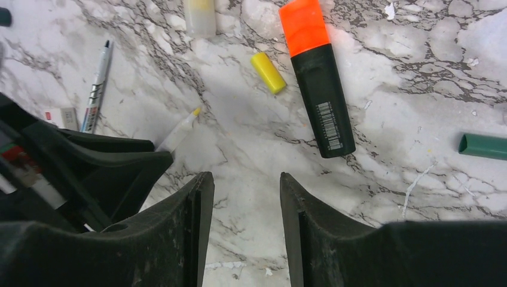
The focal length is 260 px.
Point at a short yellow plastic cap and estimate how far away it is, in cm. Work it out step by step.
Position in the image: (268, 72)
Edge pixels: (255, 53), (280, 91)
Span in the image = sqrt((280 - 255)^2 + (91 - 53)^2) = 45 px
Physical span: about 3.3 cm
Distance from the camera = focal length * physical span / span in the image = 260 * 3.3 / 45 = 19.1 cm
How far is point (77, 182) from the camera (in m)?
0.15
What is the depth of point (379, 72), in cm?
16.7
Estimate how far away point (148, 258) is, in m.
0.06
